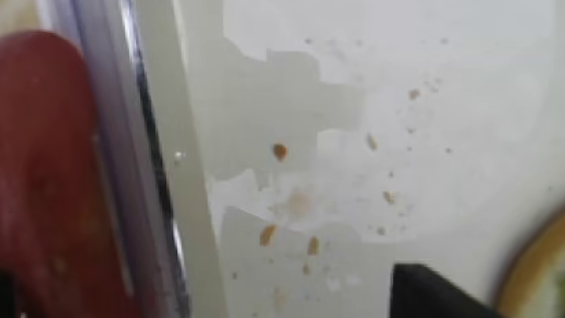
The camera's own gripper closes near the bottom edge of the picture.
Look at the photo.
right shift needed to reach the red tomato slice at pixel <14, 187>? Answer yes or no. no
